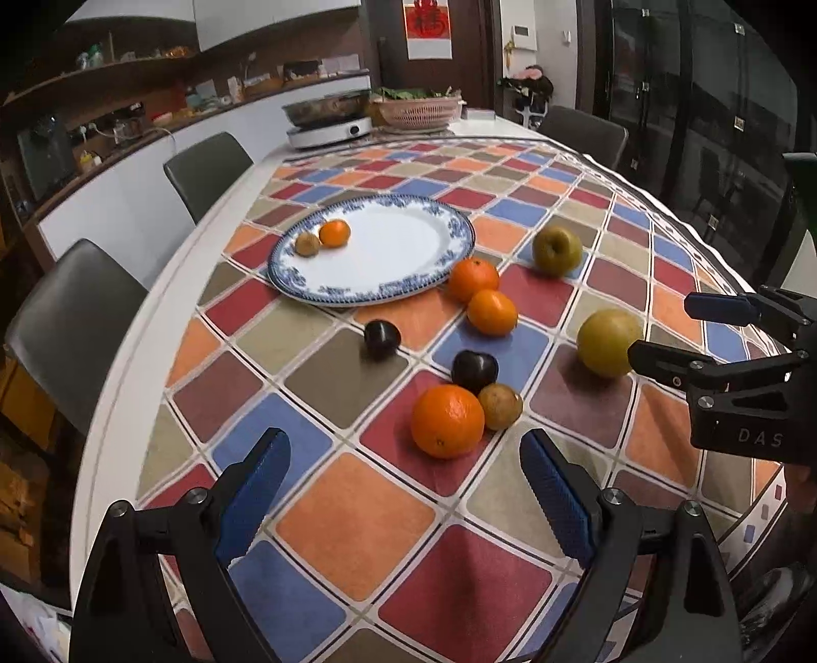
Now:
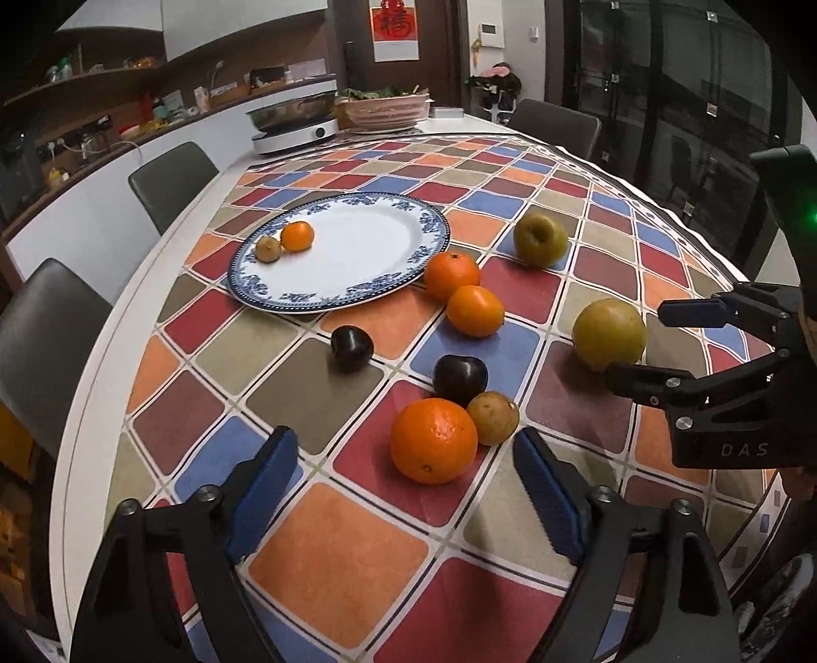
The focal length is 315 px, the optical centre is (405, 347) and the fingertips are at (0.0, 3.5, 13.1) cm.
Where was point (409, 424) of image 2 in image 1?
[428, 406]
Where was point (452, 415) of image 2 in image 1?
[464, 399]
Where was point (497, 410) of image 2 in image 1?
[503, 400]
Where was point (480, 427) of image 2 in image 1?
[487, 413]
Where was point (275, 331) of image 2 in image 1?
[313, 320]
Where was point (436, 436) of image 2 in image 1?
[449, 416]
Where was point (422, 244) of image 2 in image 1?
[449, 248]
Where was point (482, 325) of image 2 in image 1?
[497, 326]
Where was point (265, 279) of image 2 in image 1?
[304, 272]
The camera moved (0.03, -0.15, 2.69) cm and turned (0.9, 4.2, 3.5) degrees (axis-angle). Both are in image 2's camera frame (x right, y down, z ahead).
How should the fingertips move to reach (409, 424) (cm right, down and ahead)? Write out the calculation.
Match in image 1: (428, 406)
Lens distortion: too large to triangulate
Depth ≈ 13.0 cm
Right of the camera = (x - centre x) × depth / focal length = (409 - 405) × 13.0 / 315 = 0.2 cm
Down from the camera = (y - centre y) × depth / focal length = (424 - 347) × 13.0 / 315 = 3.2 cm
Offset = (right, down, depth) - fingertips = (0.2, 3.2, 13.0) - (0.0, 3.5, 13.1) = (0.2, -0.3, -0.1) cm
Is that point where the fingertips would close? yes
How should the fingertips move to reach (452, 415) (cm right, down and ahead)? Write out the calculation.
Match in image 1: (464, 399)
Lens distortion: small
With the camera's turn undone = (464, 399) rotated by (-0.9, -4.2, -3.5) degrees = (444, 401)
Disparity in y = 401 - 415 = -14 px
Pixels from centre = 401 - 347 = 54 px
Depth = (focal length × move down - pixels from centre × move ahead) / disparity = (315 × (-0.15) - 54 × 2.69) / (-14) = (-47.25 - 145.26) / (-14) = -192.51 / (-14) = 13.8 cm
Right of the camera ≈ 2.1 cm
Down from the camera ≈ 3.1 cm
Offset = (right, down, depth) - fingertips = (2.1, 3.1, 13.8) - (0.0, 3.5, 13.1) = (2.1, -0.4, 0.7) cm
Is that point where the fingertips would close? maybe
